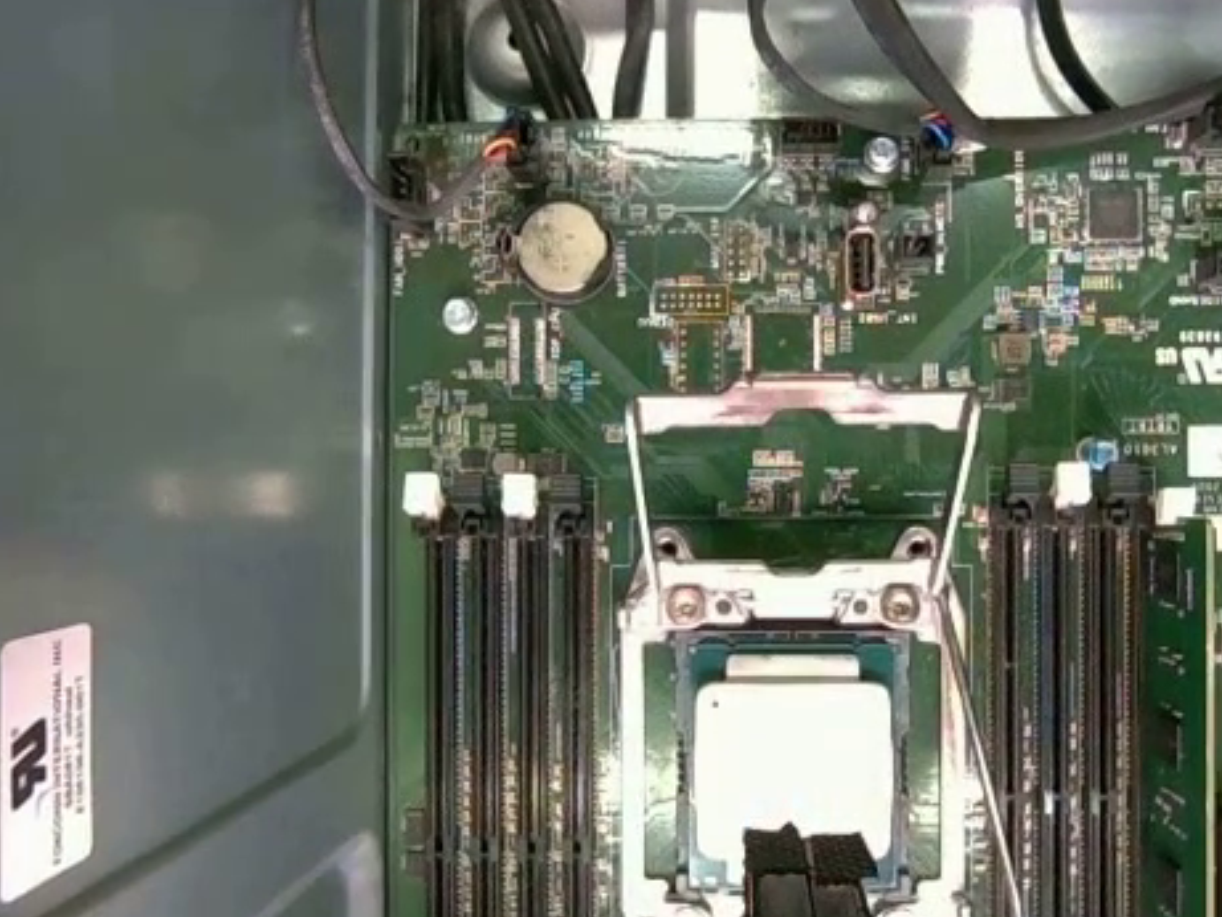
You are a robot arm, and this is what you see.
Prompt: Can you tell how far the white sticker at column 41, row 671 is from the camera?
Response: approx. 124mm

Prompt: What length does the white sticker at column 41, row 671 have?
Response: approx. 30mm

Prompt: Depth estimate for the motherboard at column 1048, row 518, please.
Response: approx. 225mm

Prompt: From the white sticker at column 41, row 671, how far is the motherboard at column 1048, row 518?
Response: approx. 181mm

